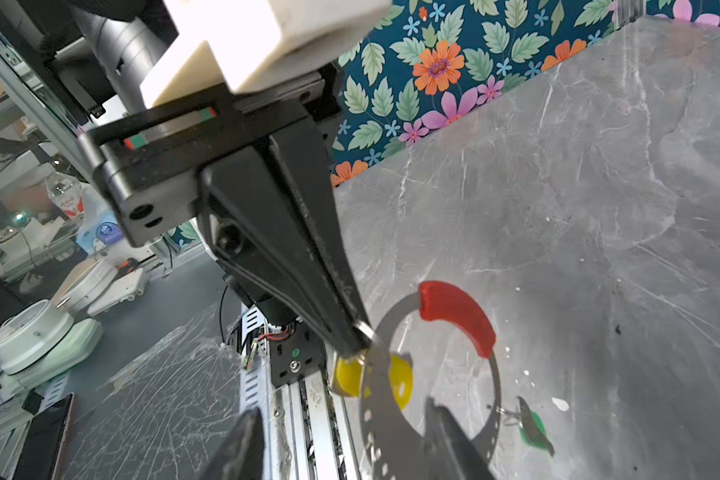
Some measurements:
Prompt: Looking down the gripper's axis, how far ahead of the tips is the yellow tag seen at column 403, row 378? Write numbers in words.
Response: four centimetres

